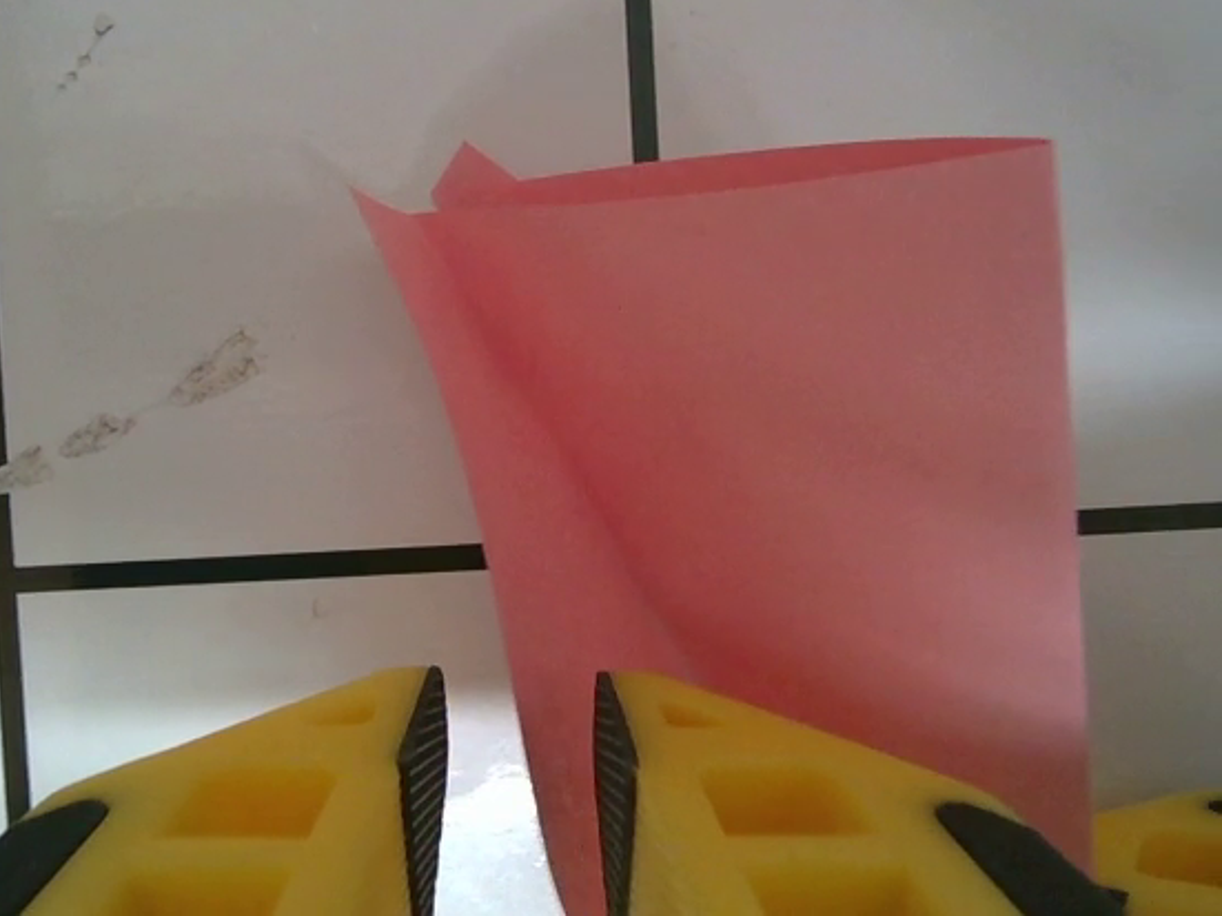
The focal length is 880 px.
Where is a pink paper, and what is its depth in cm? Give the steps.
Pixel: (757, 395)
Opposite edges: (483, 535), (1071, 486)
Apparent span = √((1071 − 483)² + (535 − 486)²) = 590 px
True span ≈ 8.8 cm
Depth = focal length × true span ÷ apparent span = 880 × 8.8 ÷ 590 = 13.1 cm
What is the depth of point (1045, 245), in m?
0.130
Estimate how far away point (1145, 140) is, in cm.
13.1
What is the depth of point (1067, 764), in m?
0.131
